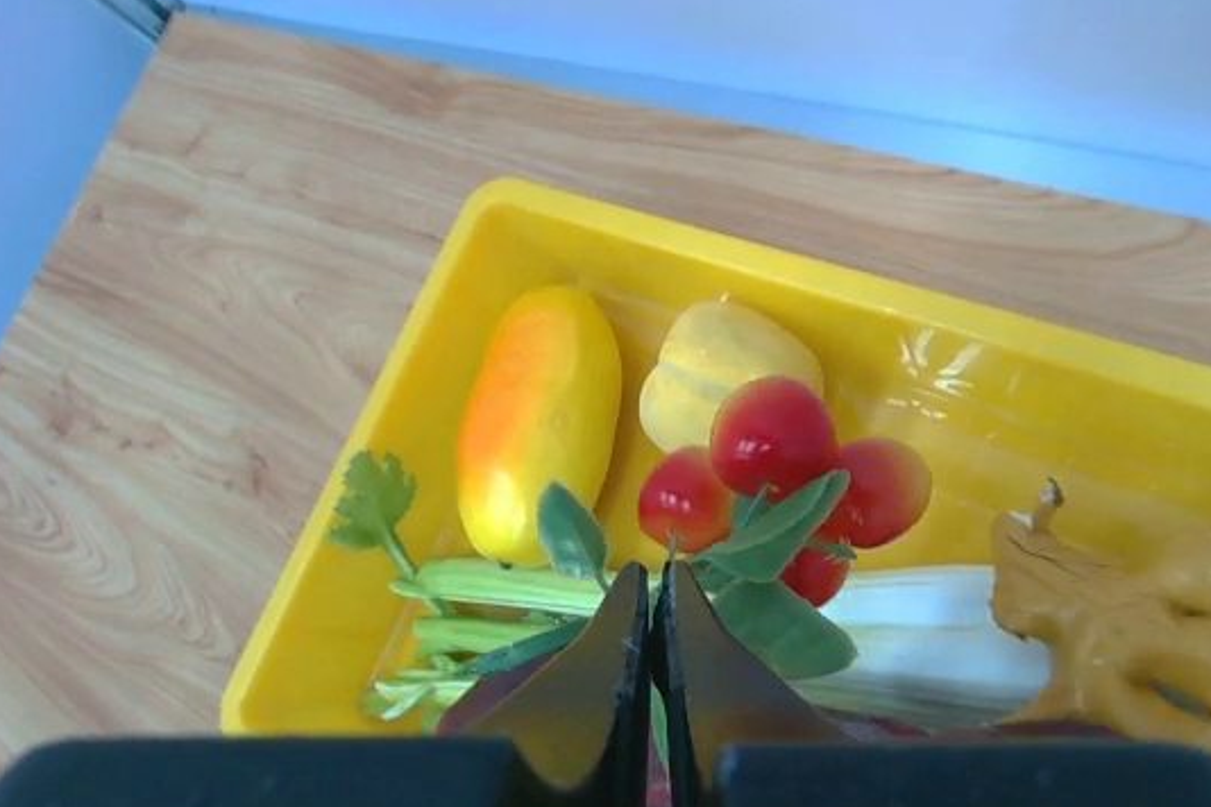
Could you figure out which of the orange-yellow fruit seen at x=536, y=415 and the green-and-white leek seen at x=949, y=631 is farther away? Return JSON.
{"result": "orange-yellow fruit"}
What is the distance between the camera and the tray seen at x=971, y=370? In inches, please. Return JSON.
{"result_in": 10.9}
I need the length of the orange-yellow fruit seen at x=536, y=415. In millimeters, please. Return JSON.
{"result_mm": 110}
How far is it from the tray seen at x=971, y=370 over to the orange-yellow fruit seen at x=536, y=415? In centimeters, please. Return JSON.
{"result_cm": 14.9}
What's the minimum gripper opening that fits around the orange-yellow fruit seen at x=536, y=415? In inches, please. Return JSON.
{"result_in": 2.3}
